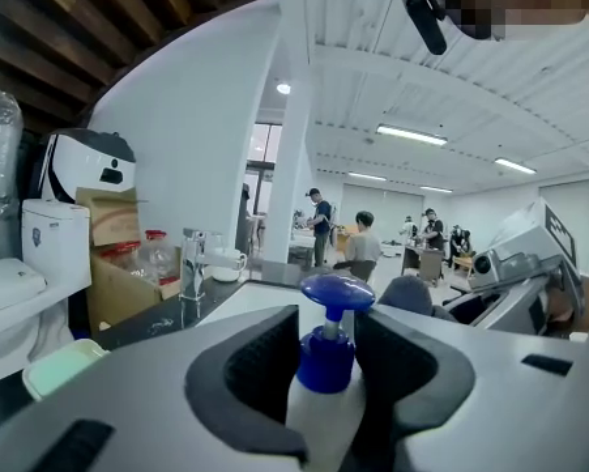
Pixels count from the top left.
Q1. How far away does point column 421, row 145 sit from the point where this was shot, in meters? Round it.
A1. 3.22 m

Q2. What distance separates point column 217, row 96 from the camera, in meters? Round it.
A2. 1.11 m

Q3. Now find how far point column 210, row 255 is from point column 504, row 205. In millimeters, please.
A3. 5603 mm

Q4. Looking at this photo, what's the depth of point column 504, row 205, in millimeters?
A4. 2975 mm

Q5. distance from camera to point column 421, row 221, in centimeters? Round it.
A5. 418 cm

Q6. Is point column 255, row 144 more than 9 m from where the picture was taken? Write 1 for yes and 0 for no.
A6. 0

